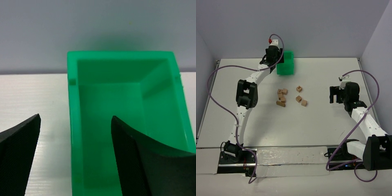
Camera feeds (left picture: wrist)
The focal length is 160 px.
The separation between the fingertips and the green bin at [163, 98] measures 110mm.
